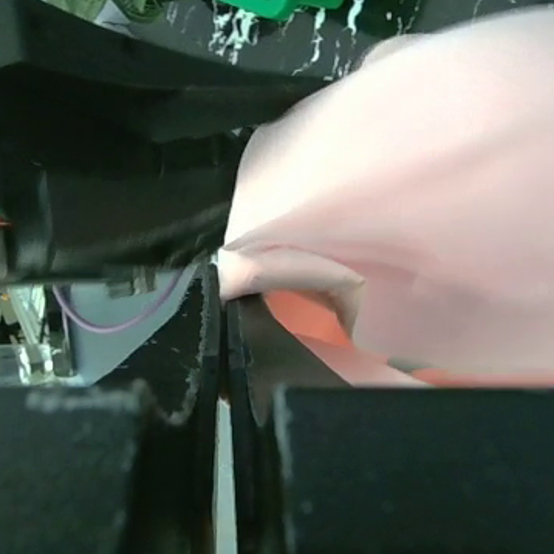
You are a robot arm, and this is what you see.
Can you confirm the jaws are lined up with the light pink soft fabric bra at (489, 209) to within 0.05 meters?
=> No
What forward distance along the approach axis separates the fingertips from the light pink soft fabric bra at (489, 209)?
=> 0.021 meters.
